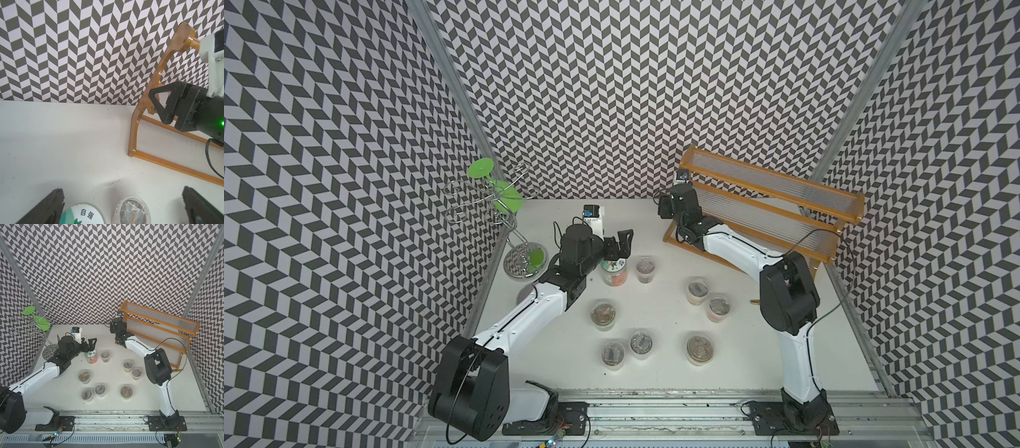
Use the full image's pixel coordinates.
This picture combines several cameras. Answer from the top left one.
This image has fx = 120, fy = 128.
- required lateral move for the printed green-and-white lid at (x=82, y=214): Left
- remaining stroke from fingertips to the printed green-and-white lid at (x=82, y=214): 1.8 inches
